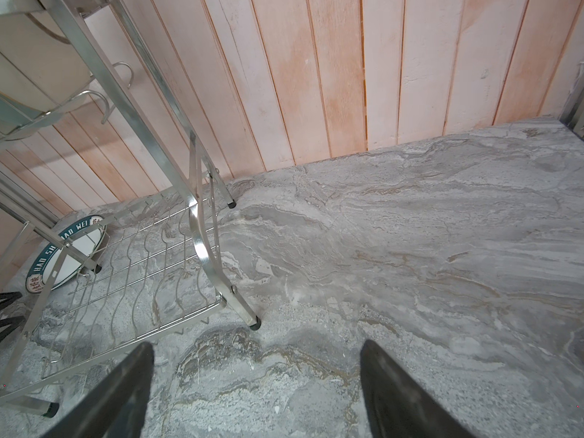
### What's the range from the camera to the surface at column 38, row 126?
16.5 cm

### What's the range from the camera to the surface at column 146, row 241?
48.9 cm

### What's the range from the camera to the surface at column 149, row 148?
20.7 cm

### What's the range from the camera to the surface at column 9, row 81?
12.8 cm

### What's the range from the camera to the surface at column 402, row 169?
42.8 cm

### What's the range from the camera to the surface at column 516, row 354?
25.0 cm

